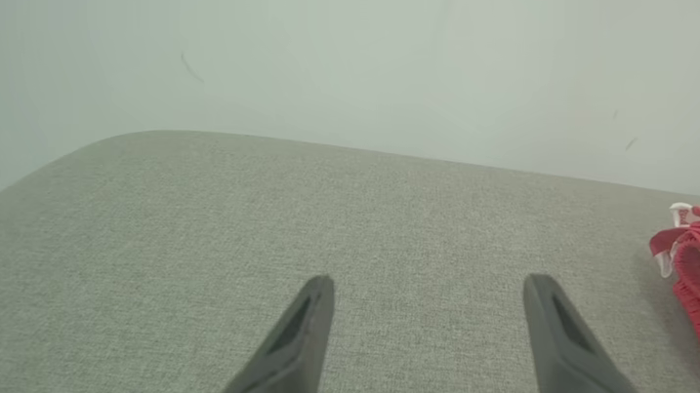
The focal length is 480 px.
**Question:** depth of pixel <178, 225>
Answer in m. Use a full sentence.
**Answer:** Measured from the camera, pixel <178, 225> is 0.327 m away.

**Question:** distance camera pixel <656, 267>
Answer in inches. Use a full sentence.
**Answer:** The camera is separated from pixel <656, 267> by 11.4 in.

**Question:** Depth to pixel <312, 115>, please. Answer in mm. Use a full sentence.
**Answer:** Relative to the camera, pixel <312, 115> sits at a depth of 666 mm.

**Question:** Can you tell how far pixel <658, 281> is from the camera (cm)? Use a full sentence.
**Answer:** In camera coordinates, pixel <658, 281> has a depth of 27.5 cm.

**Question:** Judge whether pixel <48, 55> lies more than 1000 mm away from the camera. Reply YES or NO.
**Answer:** NO.

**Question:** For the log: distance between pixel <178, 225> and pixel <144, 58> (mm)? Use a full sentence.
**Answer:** The vector from pixel <178, 225> to pixel <144, 58> has a length of 421 mm.

